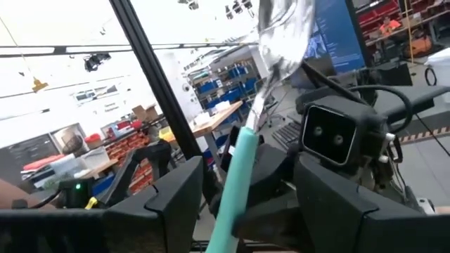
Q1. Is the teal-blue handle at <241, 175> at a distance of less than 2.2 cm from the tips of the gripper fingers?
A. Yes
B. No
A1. A

